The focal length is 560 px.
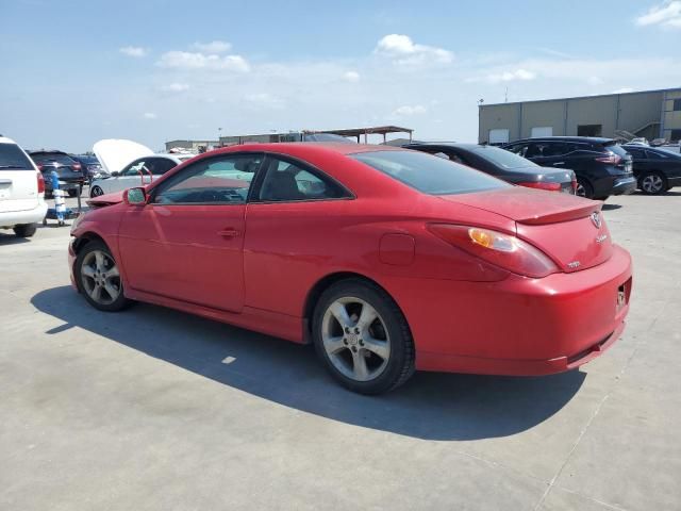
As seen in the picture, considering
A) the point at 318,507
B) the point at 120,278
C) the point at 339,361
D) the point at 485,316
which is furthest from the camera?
the point at 120,278

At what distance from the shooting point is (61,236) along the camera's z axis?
955cm

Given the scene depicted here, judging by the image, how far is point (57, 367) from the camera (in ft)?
12.4

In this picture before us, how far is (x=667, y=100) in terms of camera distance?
152 feet

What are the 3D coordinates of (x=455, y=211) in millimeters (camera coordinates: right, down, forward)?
(599, -229, 2920)

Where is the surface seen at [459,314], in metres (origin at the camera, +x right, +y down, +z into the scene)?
(0.59, 0.30, 2.82)

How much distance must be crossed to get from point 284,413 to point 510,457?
3.94 ft

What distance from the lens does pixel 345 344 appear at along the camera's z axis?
3287 millimetres

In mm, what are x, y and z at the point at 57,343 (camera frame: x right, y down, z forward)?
(-2126, 661, 4238)

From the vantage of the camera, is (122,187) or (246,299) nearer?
(246,299)

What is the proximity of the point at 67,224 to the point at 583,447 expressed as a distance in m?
11.0

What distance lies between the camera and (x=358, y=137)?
86.8 ft

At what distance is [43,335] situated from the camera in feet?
14.4

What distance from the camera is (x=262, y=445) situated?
2.78 m

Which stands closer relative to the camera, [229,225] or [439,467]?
[439,467]

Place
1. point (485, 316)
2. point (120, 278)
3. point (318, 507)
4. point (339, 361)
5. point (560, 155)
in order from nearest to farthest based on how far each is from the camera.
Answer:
point (318, 507) → point (485, 316) → point (339, 361) → point (120, 278) → point (560, 155)

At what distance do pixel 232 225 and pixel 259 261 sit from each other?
357 mm

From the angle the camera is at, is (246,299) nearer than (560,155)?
Yes

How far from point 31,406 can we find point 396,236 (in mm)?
2302

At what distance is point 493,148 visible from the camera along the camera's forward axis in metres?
8.97

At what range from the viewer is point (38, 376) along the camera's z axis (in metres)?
3.65

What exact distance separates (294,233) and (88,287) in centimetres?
261

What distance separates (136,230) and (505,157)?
6122mm
